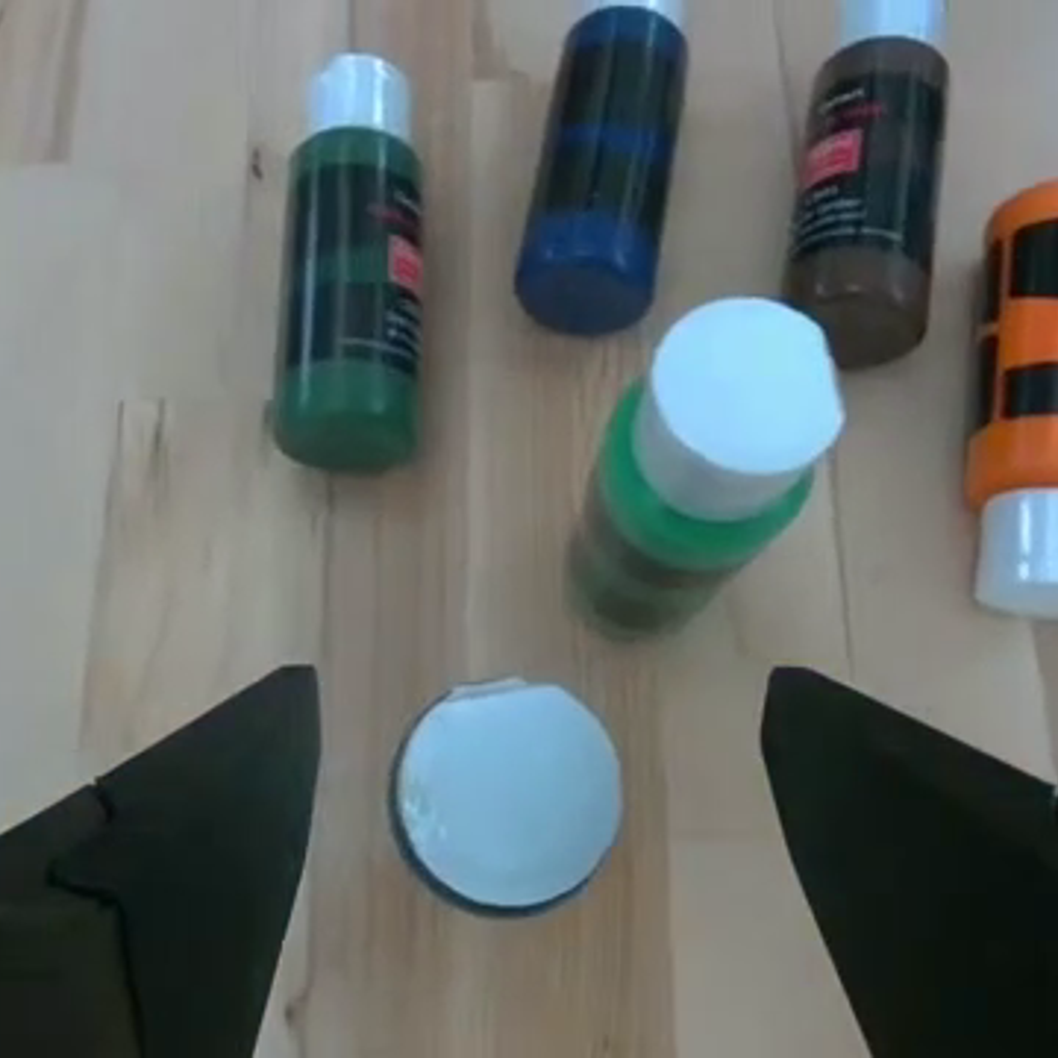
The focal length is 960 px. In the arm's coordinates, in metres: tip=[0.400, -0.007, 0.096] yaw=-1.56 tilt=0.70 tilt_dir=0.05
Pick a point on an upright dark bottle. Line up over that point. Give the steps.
Upright dark bottle: pixel (504, 800)
Where the gripper would land: (561, 714)
Gap right in the picture: about -0.007 m
Gap up in the picture: about -0.010 m
Picture right, in the arm's axes = (cos(yaw), sin(yaw)) = (cos(-1.56), sin(-1.56)) = (0.011, -1.000)
Picture up, in the arm's axes = (-sin(yaw), cos(yaw)) = (1.000, 0.011)
Move = gap right * picture right + gap up * picture up = -0.007 * (0.011, -1.000) + (-0.010) * (1.000, 0.011) = (-0.010, 0.007) m
Goal = tip + move = (0.400, -0.007) + (-0.010, 0.007) = (0.390, 0.000) m
Distance to move = sqrt((-0.010)^2 + 0.007^2) = 0.012 m
Already lined up (within 0.02 m)? 0.012 < 0.02, so yes
